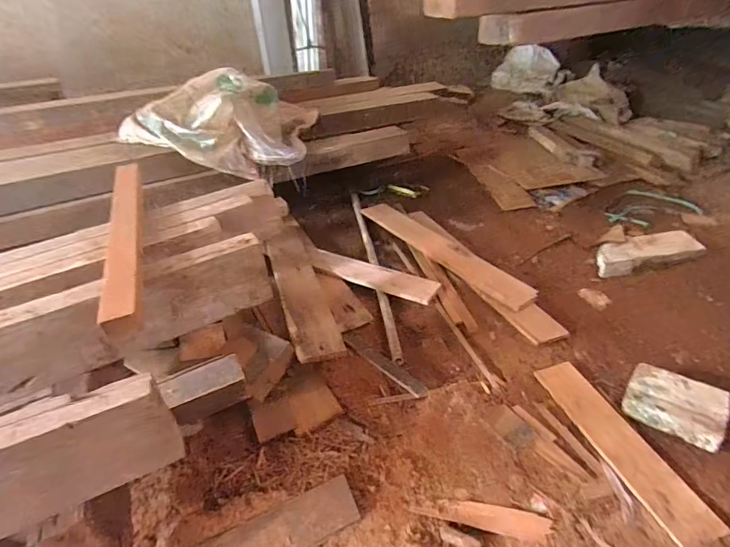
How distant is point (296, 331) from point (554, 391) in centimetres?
62.5

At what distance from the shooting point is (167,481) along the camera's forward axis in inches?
32.30

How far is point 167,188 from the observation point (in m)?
1.33

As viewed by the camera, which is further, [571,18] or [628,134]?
[628,134]

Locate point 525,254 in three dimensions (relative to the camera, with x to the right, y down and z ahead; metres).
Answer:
(0.560, -0.068, 1.429)

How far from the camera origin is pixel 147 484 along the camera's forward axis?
0.83 meters

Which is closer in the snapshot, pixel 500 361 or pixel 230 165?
pixel 500 361

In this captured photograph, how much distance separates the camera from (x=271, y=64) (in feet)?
7.35

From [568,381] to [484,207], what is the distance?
89.4cm

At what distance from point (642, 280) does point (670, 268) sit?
83 millimetres

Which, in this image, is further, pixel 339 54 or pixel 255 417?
pixel 339 54

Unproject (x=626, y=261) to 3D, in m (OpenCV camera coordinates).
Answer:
(0.850, -0.040, 1.325)

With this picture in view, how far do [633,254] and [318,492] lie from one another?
1.20m

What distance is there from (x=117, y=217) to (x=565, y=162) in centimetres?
195.0

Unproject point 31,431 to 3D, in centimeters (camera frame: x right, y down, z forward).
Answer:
(-38.5, 18.3, 49.4)

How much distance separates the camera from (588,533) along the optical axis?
72.4 centimetres

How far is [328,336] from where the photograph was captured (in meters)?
1.02

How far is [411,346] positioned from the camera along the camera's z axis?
1.09 meters

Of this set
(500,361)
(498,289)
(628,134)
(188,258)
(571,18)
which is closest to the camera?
(188,258)

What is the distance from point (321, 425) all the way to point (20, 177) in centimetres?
108.3

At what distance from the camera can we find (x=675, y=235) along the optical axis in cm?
144.0

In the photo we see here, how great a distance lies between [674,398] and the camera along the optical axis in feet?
2.80

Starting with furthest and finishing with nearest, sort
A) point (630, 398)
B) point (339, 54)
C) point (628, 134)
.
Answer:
point (339, 54) > point (628, 134) > point (630, 398)
